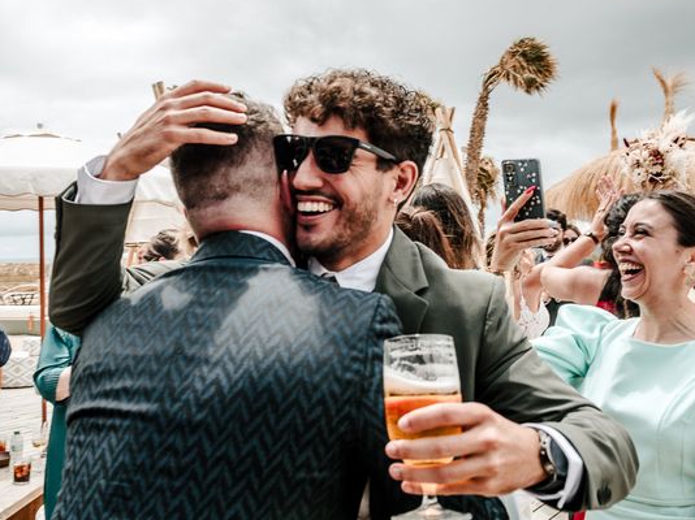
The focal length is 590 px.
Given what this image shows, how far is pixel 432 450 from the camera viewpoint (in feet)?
2.92

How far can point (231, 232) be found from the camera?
1412 millimetres

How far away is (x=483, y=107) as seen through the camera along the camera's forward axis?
15.4 metres

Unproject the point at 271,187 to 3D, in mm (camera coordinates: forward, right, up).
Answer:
(1535, -197, 187)

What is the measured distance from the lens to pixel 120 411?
119 centimetres

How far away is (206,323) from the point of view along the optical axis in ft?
3.98

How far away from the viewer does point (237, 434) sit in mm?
1110

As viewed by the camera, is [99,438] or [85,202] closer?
[99,438]

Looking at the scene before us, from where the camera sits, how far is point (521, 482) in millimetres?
1039

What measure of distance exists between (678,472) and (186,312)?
6.80 feet

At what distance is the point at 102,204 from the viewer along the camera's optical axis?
4.84 feet

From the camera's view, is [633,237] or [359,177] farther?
[633,237]

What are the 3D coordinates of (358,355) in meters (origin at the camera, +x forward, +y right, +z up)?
(1.15, 0.02, -0.19)

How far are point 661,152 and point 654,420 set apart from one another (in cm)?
207

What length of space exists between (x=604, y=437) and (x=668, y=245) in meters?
1.83

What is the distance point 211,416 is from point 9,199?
7.87 metres

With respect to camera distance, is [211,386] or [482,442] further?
[211,386]

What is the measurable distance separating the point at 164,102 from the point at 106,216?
0.32 m

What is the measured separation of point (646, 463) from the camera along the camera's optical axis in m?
2.33

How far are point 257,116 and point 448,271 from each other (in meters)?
0.68

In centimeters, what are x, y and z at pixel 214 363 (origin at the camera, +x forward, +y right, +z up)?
(116, -26, -20)

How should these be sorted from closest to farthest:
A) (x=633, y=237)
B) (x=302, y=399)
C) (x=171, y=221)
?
(x=302, y=399), (x=633, y=237), (x=171, y=221)

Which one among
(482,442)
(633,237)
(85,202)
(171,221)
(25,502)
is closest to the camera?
(482,442)
